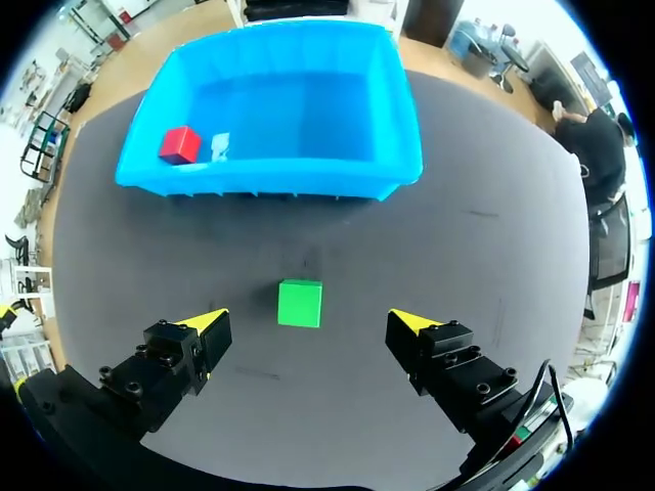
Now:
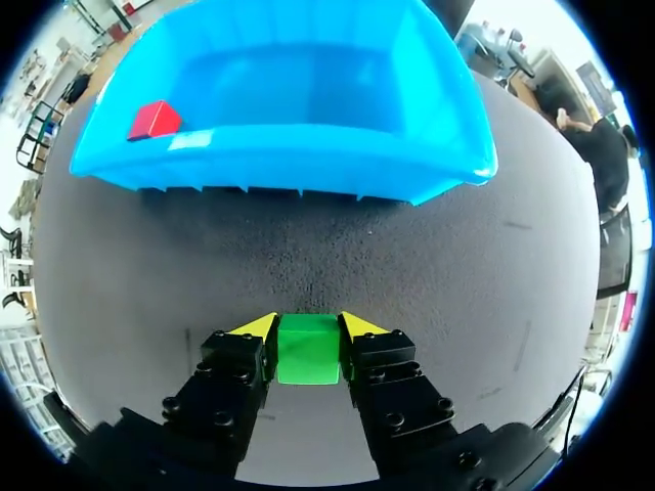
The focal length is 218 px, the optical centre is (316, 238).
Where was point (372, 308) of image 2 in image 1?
[351, 281]
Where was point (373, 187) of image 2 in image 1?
[345, 190]
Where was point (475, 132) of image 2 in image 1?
[412, 145]
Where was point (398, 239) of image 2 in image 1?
[371, 229]
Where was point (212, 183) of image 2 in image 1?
[230, 190]
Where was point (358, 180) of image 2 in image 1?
[334, 186]
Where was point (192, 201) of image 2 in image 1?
[210, 203]
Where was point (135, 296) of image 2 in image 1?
[163, 281]
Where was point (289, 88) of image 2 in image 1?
[284, 113]
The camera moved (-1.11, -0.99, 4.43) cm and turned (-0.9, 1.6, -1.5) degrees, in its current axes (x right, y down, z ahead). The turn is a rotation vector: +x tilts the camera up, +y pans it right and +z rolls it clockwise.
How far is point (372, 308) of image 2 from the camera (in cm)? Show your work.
In image 1: (351, 281)
Lens distortion: small
Corrected for the turn = (351, 281) rotated by (0.9, -1.6, 1.5) degrees = (344, 278)
Parallax in y = 278 - 308 = -30 px
Pixels from centre = 278 - 238 = 40 px
Depth = (focal length · move down - pixels from centre · move ahead) / parallax = (218 · (-0.99) - 40 · 4.43) / (-30) = (-215.82 - 177.2) / (-30) = -393.02 / (-30) = 13.1 cm
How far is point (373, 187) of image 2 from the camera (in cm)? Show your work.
In image 1: (345, 190)
Lens distortion: small
Corrected for the turn = (345, 190) rotated by (0.9, -1.6, 1.5) degrees = (340, 187)
Parallax in x = 340 - 373 = -33 px
Pixels from centre = 340 - 316 = 24 px
Depth = (focal length · move right - pixels from centre · move ahead) / parallax = (218 · (-1.11) - 24 · 4.43) / (-33) = (-241.98 - 106.32) / (-33) = -348.3 / (-33) = 10.6 cm
